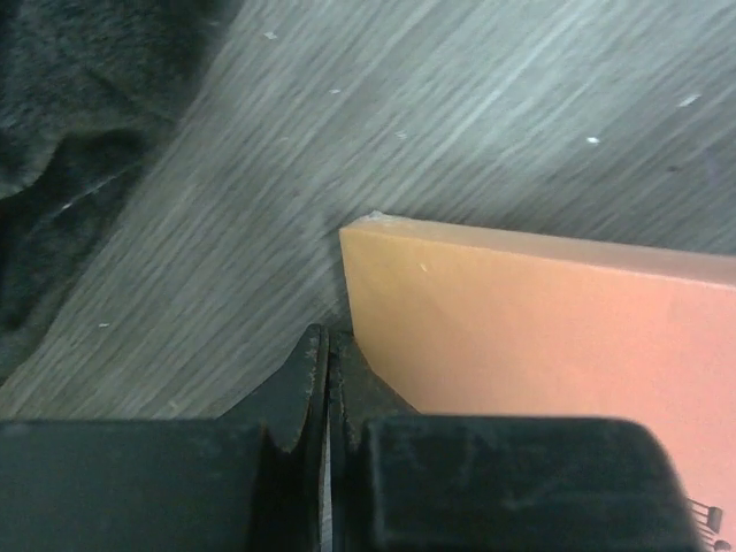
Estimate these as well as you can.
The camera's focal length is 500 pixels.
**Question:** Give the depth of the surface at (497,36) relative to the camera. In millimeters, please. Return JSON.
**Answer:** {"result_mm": 117}

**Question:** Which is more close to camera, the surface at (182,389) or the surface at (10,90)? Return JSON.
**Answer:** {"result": "surface at (10,90)"}

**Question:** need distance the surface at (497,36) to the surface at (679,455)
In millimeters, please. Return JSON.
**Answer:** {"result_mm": 95}

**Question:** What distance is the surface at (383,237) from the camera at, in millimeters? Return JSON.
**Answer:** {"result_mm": 120}

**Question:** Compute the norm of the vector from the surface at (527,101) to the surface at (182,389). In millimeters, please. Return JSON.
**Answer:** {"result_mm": 136}

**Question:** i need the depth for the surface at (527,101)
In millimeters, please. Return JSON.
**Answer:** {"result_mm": 122}

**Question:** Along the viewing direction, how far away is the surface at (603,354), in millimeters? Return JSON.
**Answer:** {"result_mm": 95}

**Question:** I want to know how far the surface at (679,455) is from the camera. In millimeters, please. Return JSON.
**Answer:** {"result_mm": 92}

